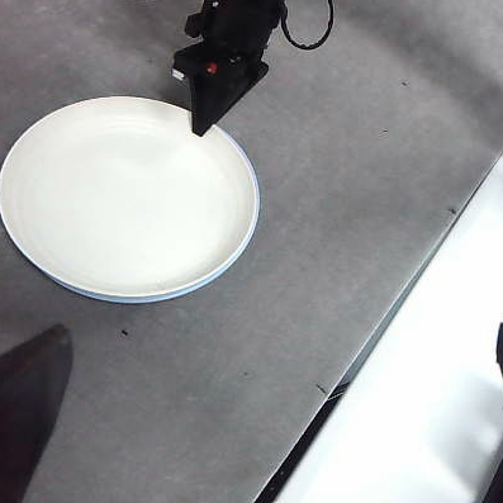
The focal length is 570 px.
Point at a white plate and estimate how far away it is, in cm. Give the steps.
Location: (132, 208)
Endpoints: (1, 168), (252, 231)
Span in pixels = sqrt((252 - 1)^2 + (231 - 168)^2) = 259 px
Physical span ≈ 21.1 cm
Distance = focal length * physical span / span in pixels = 570 * 21.1 / 259 = 46.4 cm
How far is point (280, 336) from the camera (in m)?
0.464
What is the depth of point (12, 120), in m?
0.527
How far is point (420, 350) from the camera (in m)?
0.478
